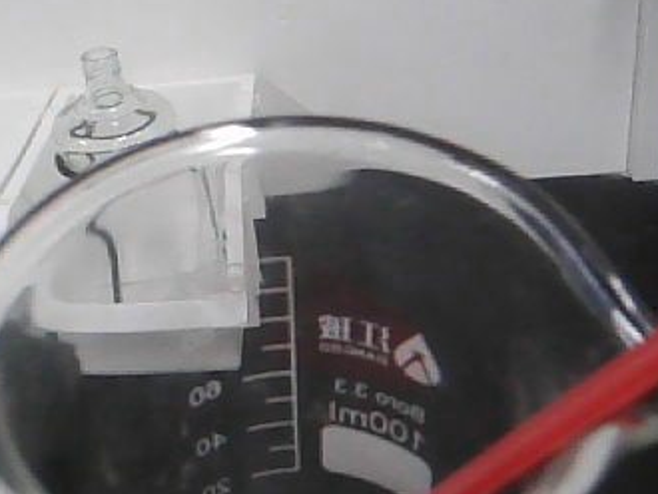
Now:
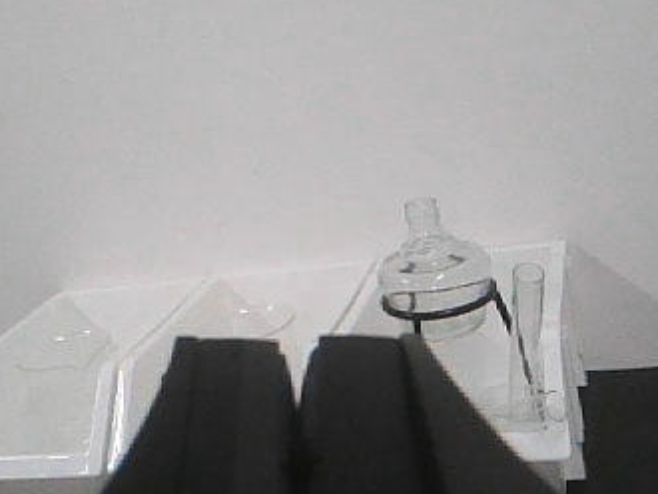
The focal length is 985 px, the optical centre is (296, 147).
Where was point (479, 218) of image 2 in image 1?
[167, 49]
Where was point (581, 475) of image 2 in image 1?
[256, 323]
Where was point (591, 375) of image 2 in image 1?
[270, 202]
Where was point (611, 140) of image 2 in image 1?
out of view
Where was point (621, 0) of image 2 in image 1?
out of view
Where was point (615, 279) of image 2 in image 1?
[300, 113]
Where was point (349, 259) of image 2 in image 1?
[24, 89]
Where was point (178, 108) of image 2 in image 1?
out of view
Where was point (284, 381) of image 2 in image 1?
on the gripper
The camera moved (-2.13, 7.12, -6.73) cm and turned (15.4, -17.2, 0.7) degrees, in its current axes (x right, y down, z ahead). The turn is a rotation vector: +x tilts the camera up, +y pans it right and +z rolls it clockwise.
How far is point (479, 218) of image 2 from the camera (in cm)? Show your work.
In image 1: (167, 49)
Lens distortion: small
Without the rotation = (167, 49) rotated by (-15.4, 17.2, -0.7) degrees = (468, 318)
Shift in y = 318 − 218 = 100 px
Pixels from centre = 318 − 147 = 171 px
Depth = (focal length × move down − pixels from centre × move ahead) / shift = (985 × 7.12 − 171 × (-6.73)) / 100 = (7013.2 − (-1150.83)) / 100 = 8164.03 / 100 = 81.6 cm
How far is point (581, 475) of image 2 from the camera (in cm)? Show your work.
In image 1: (256, 323)
Lens distortion: small
Without the rotation = (256, 323) rotated by (-15.4, 17.2, -0.7) degrees = (574, 630)
Shift in y = 630 − 475 = 155 px
Pixels from centre = 630 − 147 = 483 px
Depth = (focal length × move down − pixels from centre × move ahead) / shift = (985 × 7.12 − 483 × (-6.73)) / 155 = (7013.2 − (-3250.59)) / 155 = 10263.79 / 155 = 66.2 cm
